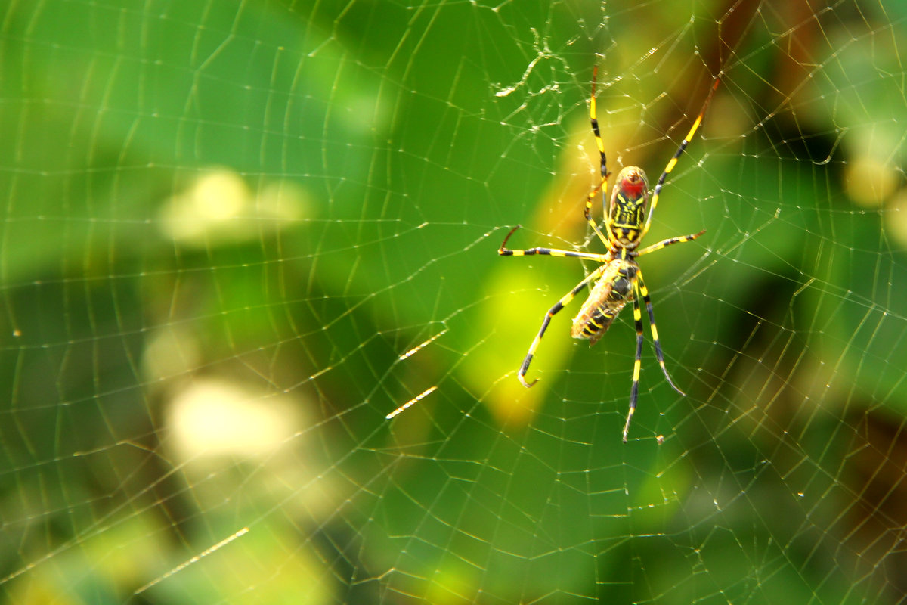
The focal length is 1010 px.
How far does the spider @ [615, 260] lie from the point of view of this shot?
16.8 cm

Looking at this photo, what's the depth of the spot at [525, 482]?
15.0 cm

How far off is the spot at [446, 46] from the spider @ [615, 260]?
5.3 cm

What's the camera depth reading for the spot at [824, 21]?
13.4 cm

